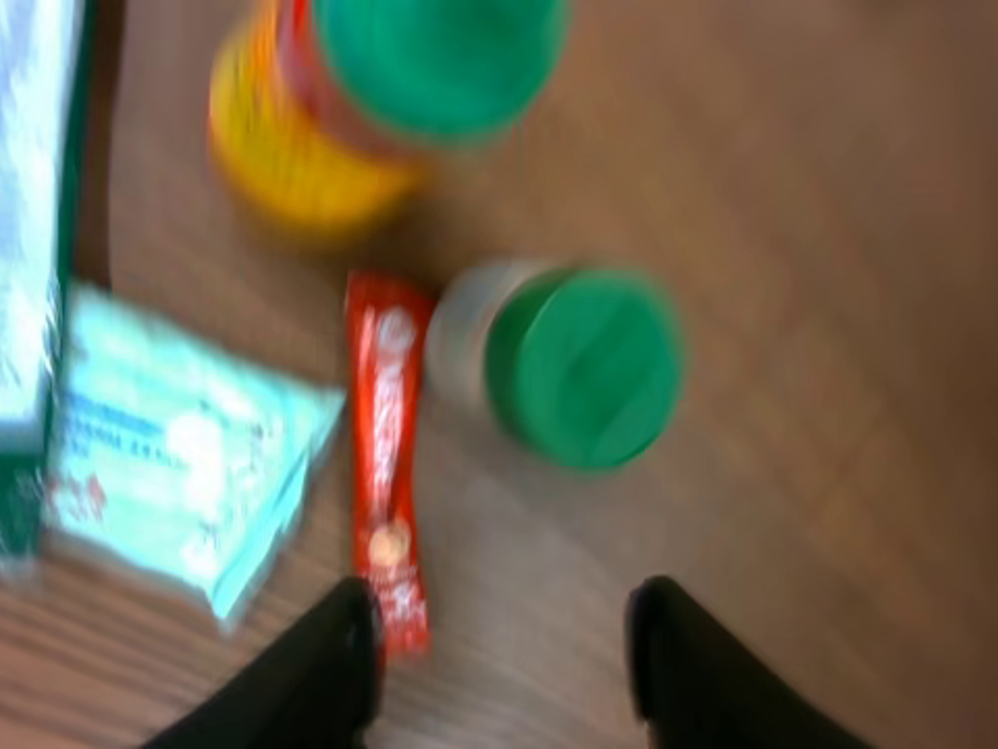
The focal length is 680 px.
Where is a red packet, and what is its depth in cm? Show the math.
Pixel: (389, 311)
Opposite edges: (390, 279), (390, 656)
Span in the image = 656 − 279 = 377 px
Physical span ≈ 15.5 cm
Depth = focal length × physical span ÷ span in the image = 680 × 15.5 ÷ 377 = 28.0 cm
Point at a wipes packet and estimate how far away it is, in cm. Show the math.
Pixel: (190, 437)
Opposite edges: (58, 414), (296, 513)
Span in the image = √((296 − 58)² + (513 − 414)²) = 258 px
Physical span ≈ 8.1 cm
Depth = focal length × physical span ÷ span in the image = 680 × 8.1 ÷ 258 = 21.3 cm
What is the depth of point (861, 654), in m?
0.455
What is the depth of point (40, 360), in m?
0.191
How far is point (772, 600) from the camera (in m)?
0.402
